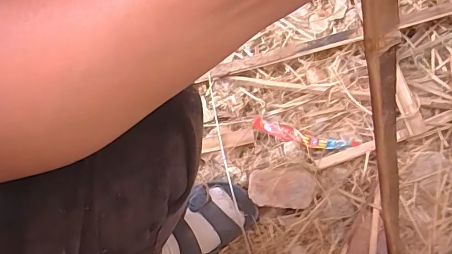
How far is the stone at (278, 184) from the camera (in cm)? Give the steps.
Opposite edges: (248, 186), (317, 186)
Physical size ~ 11.1 cm
Apparent size = 317 - 248 = 69 px
Focal length ~ 410 px
Distance = focal length * physical size / apparent size = 410 * 11.1 / 69 = 66.0 cm
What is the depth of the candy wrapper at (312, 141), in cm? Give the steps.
Opposite edges: (252, 119), (358, 145)
Physical size ~ 18.9 cm
Apparent size = sqrt((358 - 252)**2 + (145 - 119)**2) = 109 px
Distance = focal length * physical size / apparent size = 410 * 18.9 / 109 = 71.1 cm
